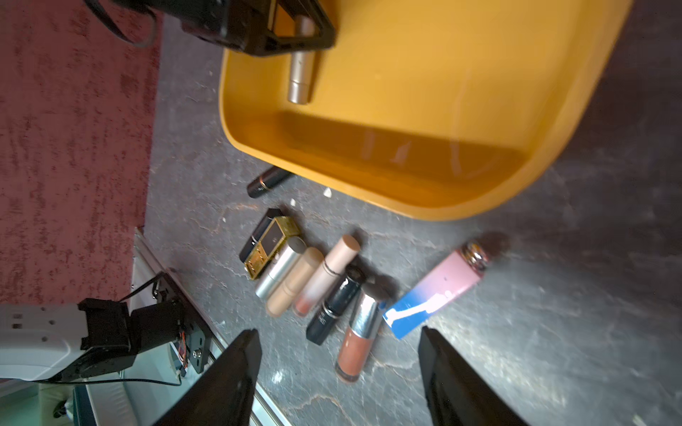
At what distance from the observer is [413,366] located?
0.18 metres

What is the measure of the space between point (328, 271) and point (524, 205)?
5.66 inches

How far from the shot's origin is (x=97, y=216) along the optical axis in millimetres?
541

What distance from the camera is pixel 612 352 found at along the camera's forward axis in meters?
0.12

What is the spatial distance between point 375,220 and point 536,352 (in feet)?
0.41

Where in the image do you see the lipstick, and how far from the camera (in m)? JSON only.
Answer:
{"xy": [300, 74], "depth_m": 0.217}

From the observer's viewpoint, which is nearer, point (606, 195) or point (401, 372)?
point (606, 195)

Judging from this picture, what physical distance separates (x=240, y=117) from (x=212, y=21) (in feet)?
0.27

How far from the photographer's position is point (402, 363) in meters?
0.18

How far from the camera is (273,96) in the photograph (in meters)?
0.25

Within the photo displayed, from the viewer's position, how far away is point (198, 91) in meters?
0.39

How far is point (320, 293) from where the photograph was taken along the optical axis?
21.7cm

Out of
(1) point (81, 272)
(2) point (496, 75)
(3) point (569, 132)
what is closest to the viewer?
(3) point (569, 132)

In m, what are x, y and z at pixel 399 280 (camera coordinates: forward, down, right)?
(0.187, 0.053, 0.049)

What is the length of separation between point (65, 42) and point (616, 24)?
0.73m

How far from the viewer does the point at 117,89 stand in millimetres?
509

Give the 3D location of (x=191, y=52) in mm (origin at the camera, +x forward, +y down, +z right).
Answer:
(409, -249, -249)
